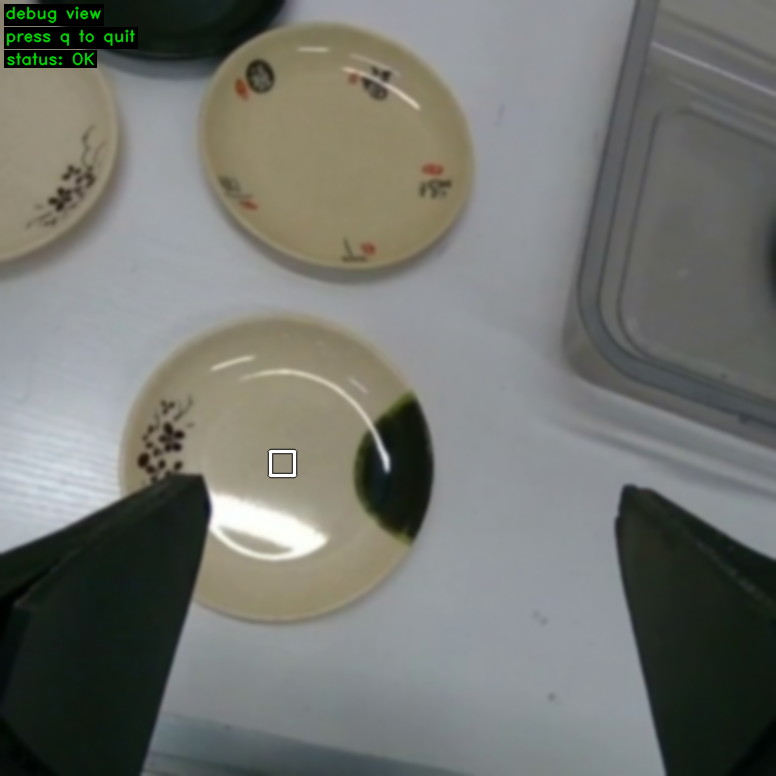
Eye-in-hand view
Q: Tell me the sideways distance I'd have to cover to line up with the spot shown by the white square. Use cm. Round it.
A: 7 cm left.
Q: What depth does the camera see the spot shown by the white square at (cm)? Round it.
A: Approx. 39 cm.
